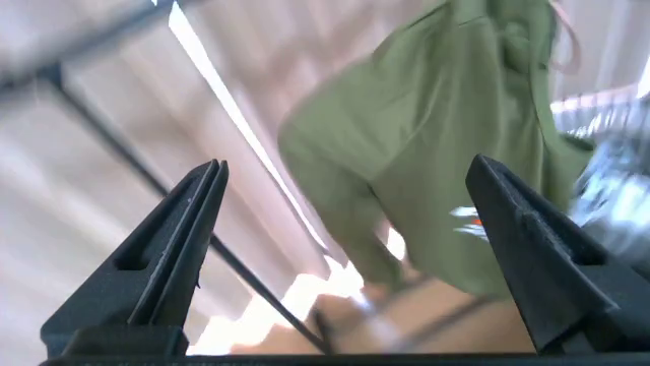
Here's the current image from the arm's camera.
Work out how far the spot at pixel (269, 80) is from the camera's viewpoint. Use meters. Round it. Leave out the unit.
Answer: 0.78
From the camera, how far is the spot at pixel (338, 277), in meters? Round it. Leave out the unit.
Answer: 1.33
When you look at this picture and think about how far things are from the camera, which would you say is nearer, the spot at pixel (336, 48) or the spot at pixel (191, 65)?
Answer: spot at pixel (191, 65)
